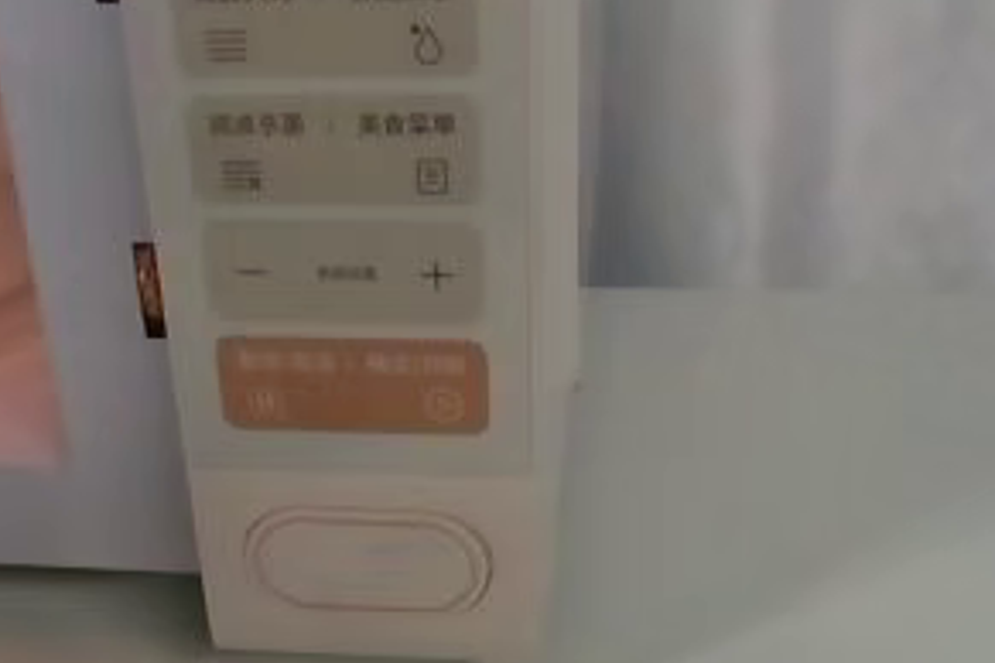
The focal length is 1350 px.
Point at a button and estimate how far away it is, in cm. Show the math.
Location: (316, 558)
Edges: (250, 557), (489, 566)
Span in pixels = sqrt((489 - 250)**2 + (566 - 557)**2) = 239 px
True span ~ 5.6 cm
Distance from the camera = focal length * true span / span in pixels = 1350 * 5.6 / 239 = 31.6 cm
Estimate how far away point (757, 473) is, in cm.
41.4
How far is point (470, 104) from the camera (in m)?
0.259
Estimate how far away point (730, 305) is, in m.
0.521
